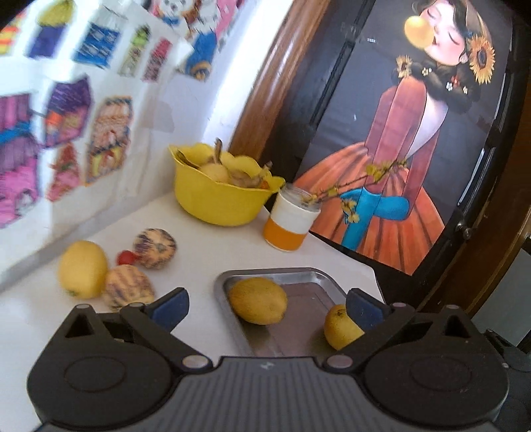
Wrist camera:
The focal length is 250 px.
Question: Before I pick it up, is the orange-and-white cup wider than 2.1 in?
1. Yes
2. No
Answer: 1

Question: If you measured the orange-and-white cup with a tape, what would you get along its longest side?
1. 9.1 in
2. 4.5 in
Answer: 2

